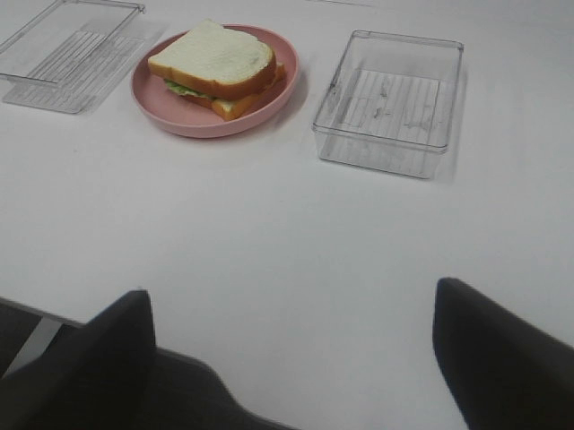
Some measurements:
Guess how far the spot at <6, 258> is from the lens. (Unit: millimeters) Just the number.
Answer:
428
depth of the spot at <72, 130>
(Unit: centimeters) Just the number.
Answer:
54.1
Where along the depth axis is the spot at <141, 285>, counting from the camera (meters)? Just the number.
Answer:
0.399
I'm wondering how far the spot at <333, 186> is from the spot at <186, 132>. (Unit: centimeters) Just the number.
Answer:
17.3
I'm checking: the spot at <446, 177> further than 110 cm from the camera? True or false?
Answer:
false
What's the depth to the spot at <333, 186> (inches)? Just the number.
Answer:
18.2
